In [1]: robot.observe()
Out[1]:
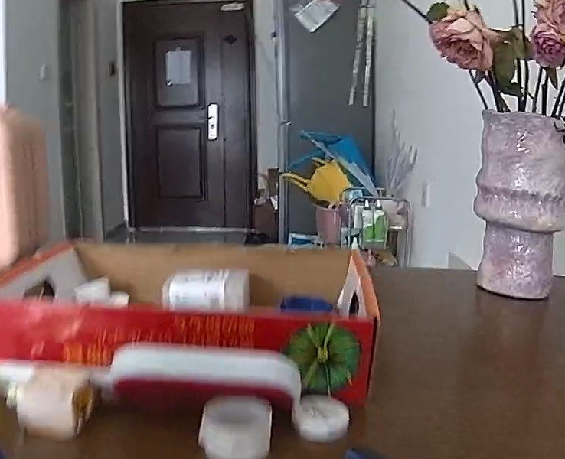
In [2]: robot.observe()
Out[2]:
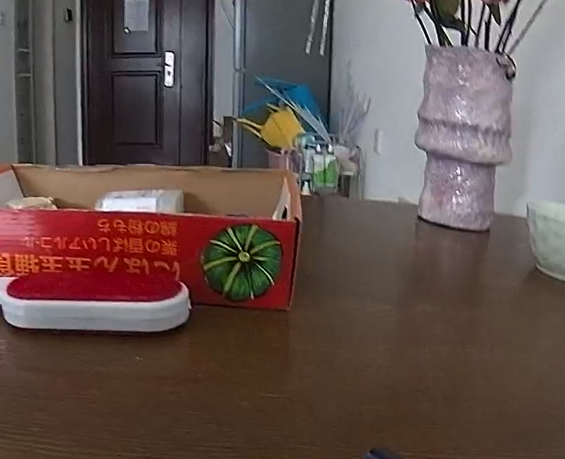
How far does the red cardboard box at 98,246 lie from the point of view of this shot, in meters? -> 0.399 m.
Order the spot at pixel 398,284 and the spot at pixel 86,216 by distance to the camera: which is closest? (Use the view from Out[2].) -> The spot at pixel 86,216.
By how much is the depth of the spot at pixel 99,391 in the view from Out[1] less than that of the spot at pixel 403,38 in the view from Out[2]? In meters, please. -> 1.389 m.
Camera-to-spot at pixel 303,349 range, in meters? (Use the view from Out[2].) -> 0.360 m.
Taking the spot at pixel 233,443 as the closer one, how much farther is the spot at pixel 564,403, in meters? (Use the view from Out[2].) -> 0.059 m.
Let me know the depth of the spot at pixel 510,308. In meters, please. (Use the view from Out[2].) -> 0.467 m.
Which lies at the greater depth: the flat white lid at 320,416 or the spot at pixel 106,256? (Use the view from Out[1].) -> The spot at pixel 106,256.
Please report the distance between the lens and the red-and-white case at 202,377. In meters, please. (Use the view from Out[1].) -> 0.349 m.
